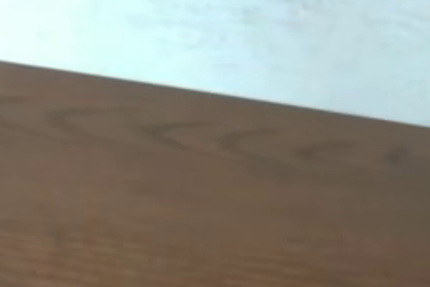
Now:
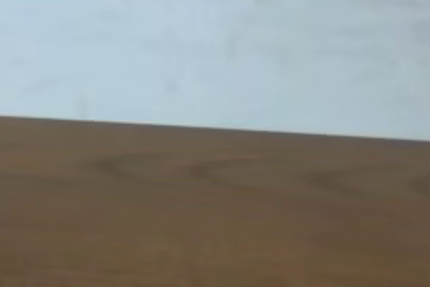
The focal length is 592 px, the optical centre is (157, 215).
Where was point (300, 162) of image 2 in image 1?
[141, 113]
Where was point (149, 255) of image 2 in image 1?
[12, 195]
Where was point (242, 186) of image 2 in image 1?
[91, 134]
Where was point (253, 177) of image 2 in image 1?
[101, 125]
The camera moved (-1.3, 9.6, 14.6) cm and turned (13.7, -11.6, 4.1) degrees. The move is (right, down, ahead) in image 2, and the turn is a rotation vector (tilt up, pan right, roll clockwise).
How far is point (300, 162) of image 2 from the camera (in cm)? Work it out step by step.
Same point in image 1: (141, 113)
Lens distortion: small
Without the rotation = (141, 113) rotated by (-13.7, 11.6, -4.1) degrees = (260, 253)
Shift in y = 253 - 162 = 91 px
Pixels from centre = 253 - 215 = 38 px
Depth = (focal length * move down - pixels from centre * move ahead) / shift = (592 * 9.6 - 38 * 14.6) / 91 = (5683.2 - 554.8) / 91 = 5128.4 / 91 = 56.4 cm
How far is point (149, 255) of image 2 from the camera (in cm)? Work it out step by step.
Same point in image 1: (12, 195)
Lens distortion: small
Without the rotation = (12, 195) rotated by (-13.7, 11.6, -4.1) degrees = (137, 343)
Shift in y = 343 - 255 = 88 px
Pixels from centre = 343 - 215 = 128 px
Depth = (focal length * move down - pixels from centre * move ahead) / shift = (592 * 9.6 - 128 * 14.6) / 88 = (5683.2 - 1868.8) / 88 = 3814.4 / 88 = 43.3 cm
